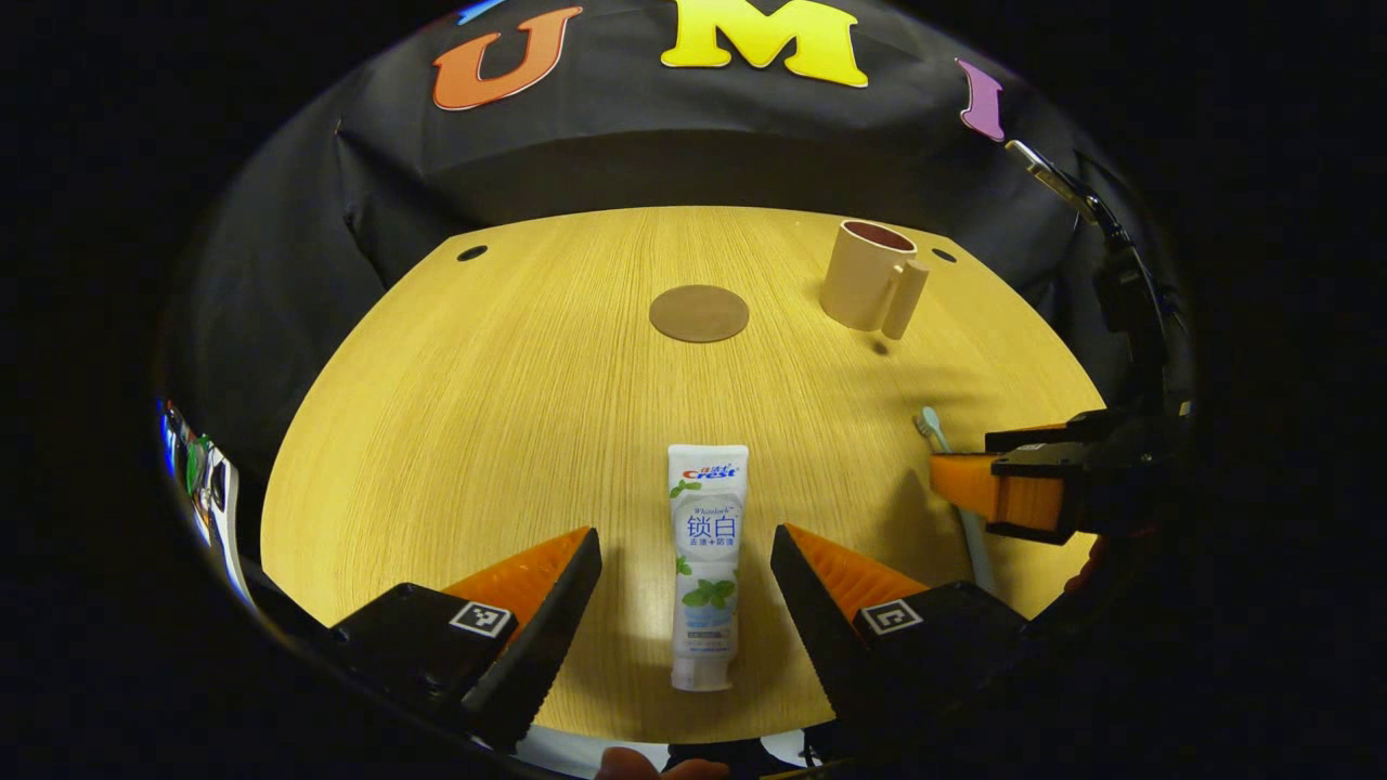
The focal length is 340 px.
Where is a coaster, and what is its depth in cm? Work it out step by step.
Pixel: (700, 312)
Endpoints: (649, 313), (748, 313)
Size in the image = 748 - 649 = 99 px
True size ≈ 8.3 cm
Distance from the camera = focal length * true size / size in the image = 340 * 8.3 / 99 = 28.5 cm
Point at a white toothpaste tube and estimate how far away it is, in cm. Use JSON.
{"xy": [696, 624], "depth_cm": 11.6}
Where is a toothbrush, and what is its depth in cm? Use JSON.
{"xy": [927, 420], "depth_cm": 19.5}
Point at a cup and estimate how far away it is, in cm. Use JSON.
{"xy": [873, 283], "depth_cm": 23.4}
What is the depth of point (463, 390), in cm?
22.3
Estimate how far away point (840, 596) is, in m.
0.082
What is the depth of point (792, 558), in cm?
11.7
